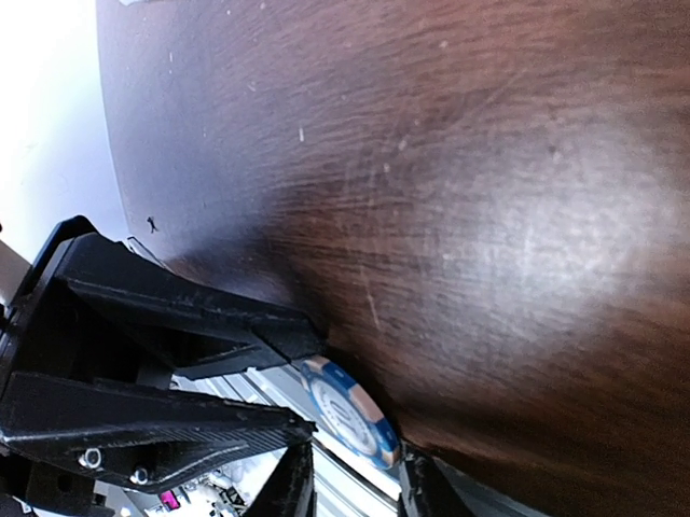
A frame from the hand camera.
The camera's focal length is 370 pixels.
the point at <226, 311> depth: 8.7 cm
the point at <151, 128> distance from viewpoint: 19.2 cm
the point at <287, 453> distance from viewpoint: 7.9 cm
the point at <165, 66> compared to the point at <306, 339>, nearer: The point at <306, 339>
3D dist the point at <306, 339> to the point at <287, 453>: 3.0 cm
